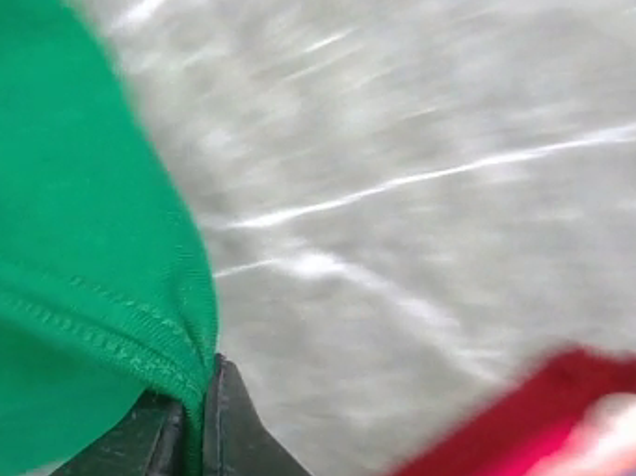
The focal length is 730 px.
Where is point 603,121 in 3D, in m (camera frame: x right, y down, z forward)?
(0.156, -0.063, 0.429)

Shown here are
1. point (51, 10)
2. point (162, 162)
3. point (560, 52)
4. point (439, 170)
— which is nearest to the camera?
point (51, 10)

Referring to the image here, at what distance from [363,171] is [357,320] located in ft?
0.240

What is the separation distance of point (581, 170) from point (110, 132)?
0.263 meters

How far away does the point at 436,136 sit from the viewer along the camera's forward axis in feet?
1.260

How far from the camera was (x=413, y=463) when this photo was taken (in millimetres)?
372

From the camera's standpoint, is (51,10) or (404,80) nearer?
(51,10)

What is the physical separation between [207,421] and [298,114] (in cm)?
26.1

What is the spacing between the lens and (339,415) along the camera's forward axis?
36.0cm

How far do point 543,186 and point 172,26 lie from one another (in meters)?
0.214

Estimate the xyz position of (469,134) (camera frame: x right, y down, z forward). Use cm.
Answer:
(7.6, -5.2, 39.2)

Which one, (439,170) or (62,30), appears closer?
(62,30)

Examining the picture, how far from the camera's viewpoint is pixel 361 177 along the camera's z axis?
1.201 feet

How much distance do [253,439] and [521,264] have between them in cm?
32.9

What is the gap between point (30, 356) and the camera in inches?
9.67

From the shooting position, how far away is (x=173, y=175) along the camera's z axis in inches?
12.85

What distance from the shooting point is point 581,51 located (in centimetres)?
42.3

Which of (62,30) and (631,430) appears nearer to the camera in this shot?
(62,30)

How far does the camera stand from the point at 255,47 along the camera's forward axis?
34.4 cm

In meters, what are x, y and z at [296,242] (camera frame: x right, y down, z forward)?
(-0.011, 0.002, 0.351)

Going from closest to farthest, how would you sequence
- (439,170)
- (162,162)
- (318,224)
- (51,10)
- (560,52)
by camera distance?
(51,10)
(162,162)
(318,224)
(439,170)
(560,52)

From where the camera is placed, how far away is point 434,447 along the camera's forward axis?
37.8cm

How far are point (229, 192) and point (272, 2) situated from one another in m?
0.091
